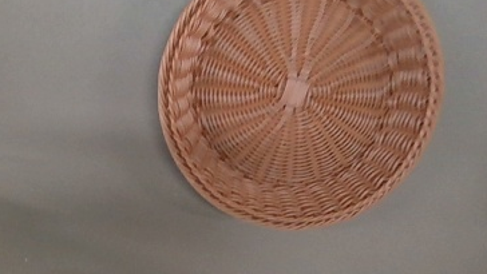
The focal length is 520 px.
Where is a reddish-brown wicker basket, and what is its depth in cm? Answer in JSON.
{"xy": [303, 72], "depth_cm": 56.9}
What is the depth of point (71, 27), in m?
0.570
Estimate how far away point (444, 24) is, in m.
0.570
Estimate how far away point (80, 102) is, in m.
0.589
